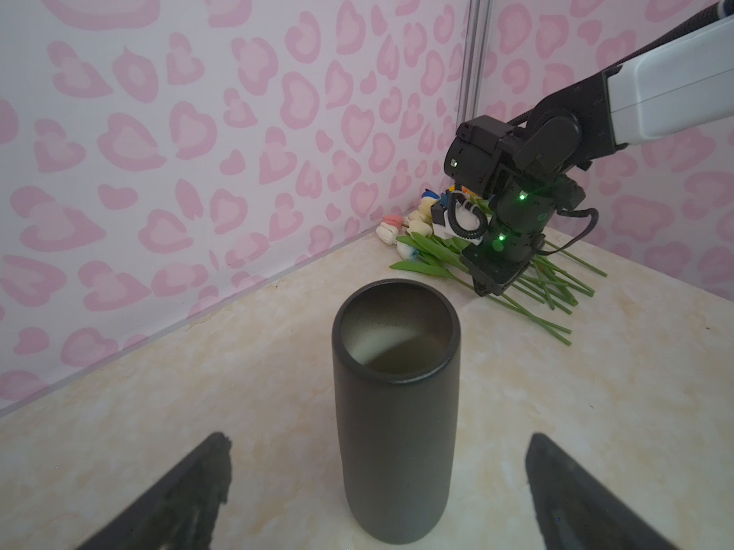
Measure how much further back the flowers near (426, 248) is relative to the dark cylindrical vase near (395, 404). Report lengths in millimeters. Just the number.
Answer: 359
How far is the spot at pixel (368, 293) from me, looking through this camera? Report lengths in millimeters. Just the number.
Answer: 188
Can you tell how far the spot at pixel (519, 78) is from the camera? Report lengths in millimeters. Just the number.
Answer: 607
Estimate how far from the lens the spot at pixel (350, 216) is. Report lengths in millimeters. Just the number.
Answer: 636
